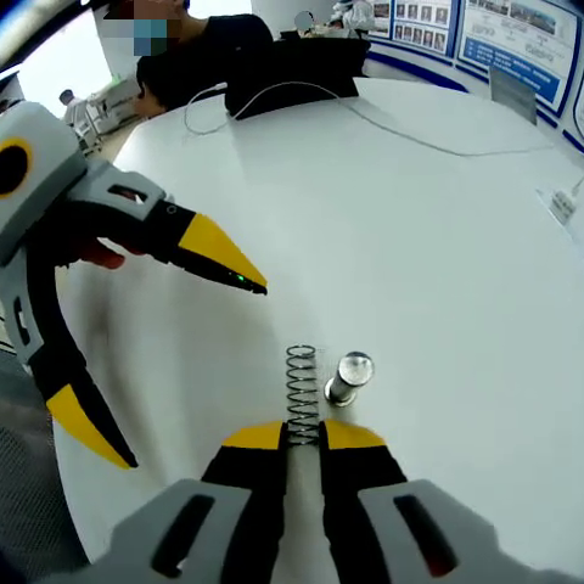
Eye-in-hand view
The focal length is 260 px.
Can you estimate how wide the spring seen at [303, 388] actually is?

Roughly 15 mm.

